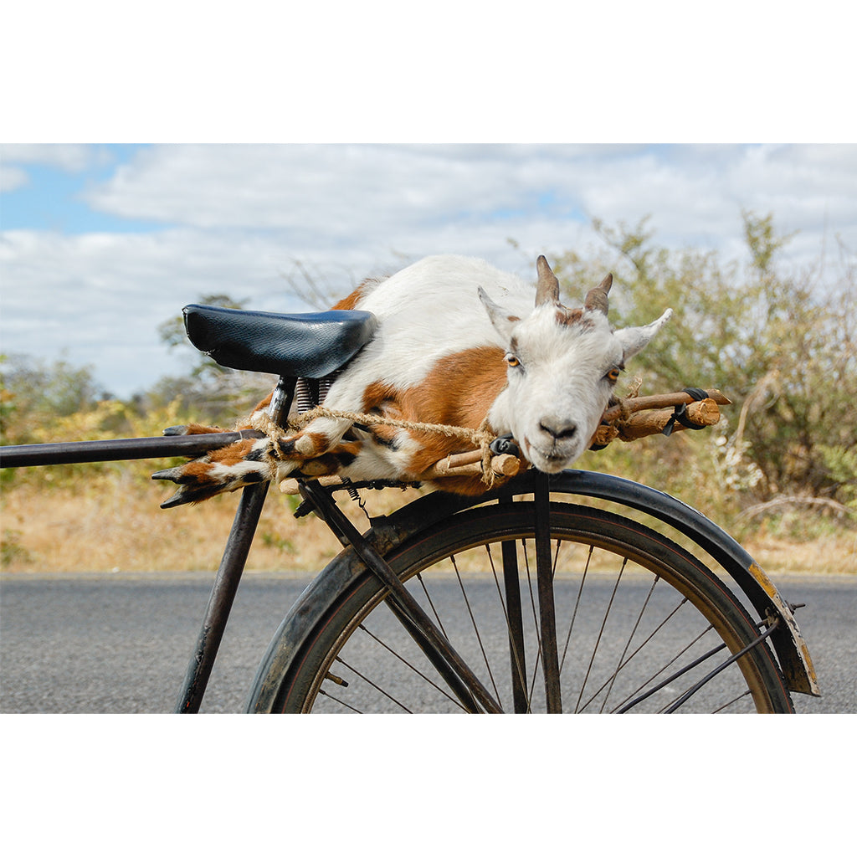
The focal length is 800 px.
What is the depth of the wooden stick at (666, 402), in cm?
164.1
